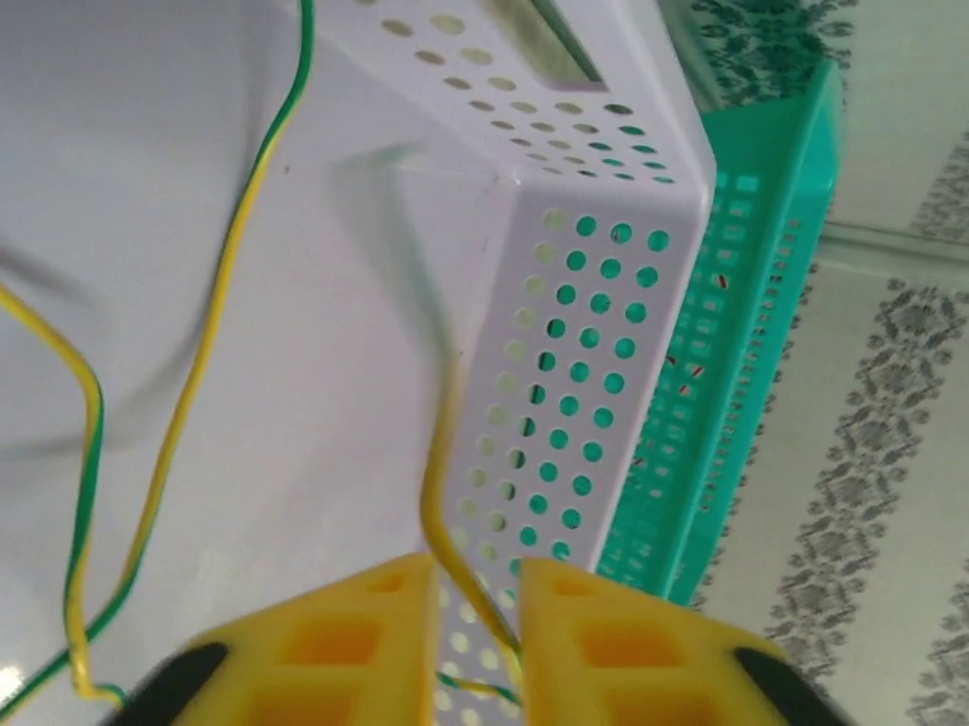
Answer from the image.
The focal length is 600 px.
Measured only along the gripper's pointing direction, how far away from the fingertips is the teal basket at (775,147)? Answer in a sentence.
Only counting the approach direction, the teal basket at (775,147) is forward of the fingertip plane by 18.8 centimetres.

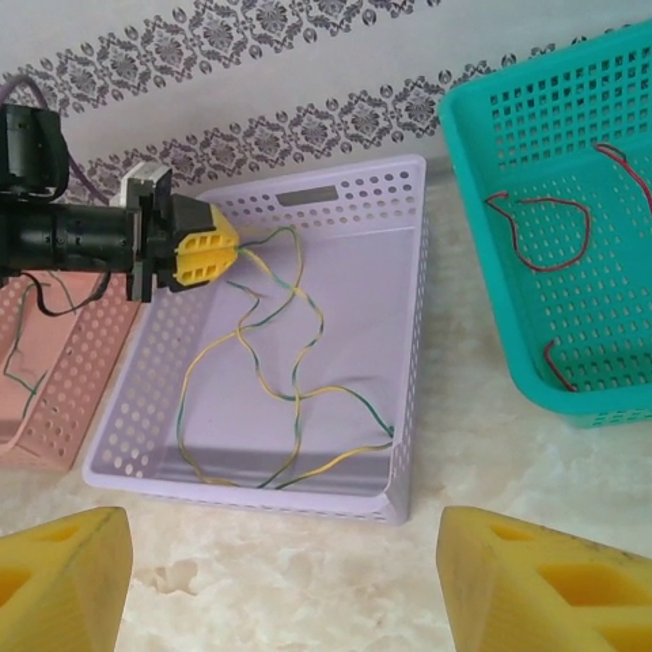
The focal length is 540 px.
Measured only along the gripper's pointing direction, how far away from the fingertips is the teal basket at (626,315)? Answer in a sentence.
Only counting the approach direction, the teal basket at (626,315) is forward of the fingertip plane by 31.2 centimetres.

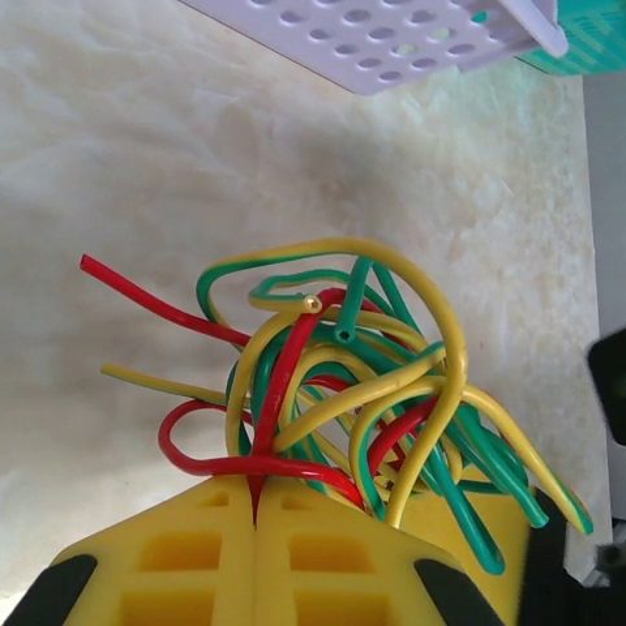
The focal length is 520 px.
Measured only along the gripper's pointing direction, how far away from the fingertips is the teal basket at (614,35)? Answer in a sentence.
Only counting the approach direction, the teal basket at (614,35) is forward of the fingertip plane by 28.8 centimetres.

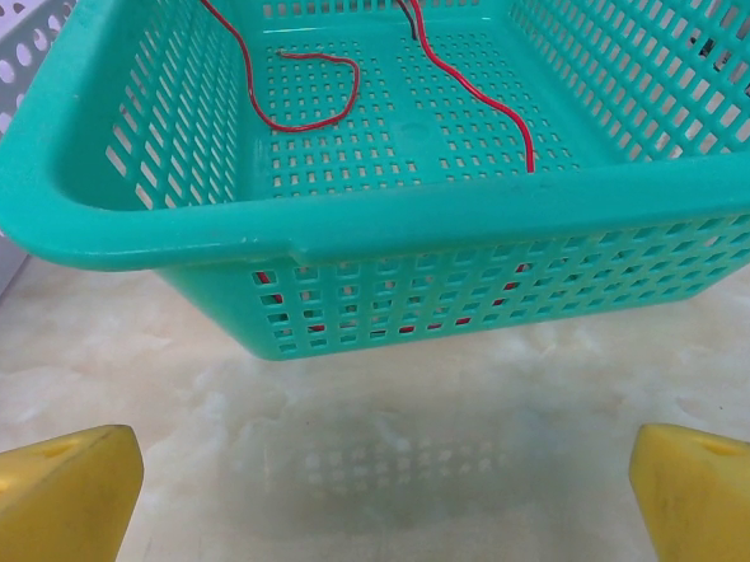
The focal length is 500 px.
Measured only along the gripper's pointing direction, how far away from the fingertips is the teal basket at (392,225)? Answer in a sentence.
Only counting the approach direction, the teal basket at (392,225) is forward of the fingertip plane by 2.0 centimetres.

